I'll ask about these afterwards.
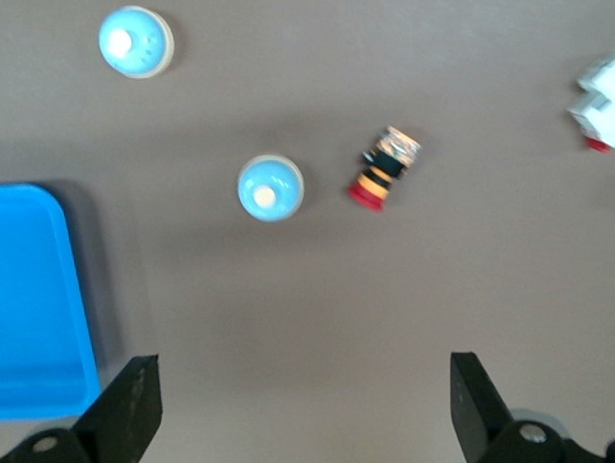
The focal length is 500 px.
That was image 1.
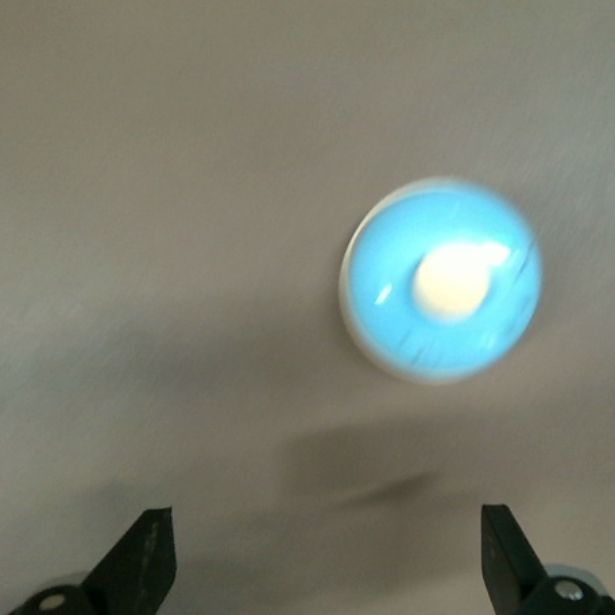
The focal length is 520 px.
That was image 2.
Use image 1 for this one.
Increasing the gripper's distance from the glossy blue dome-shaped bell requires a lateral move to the right.
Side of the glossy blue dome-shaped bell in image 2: right.
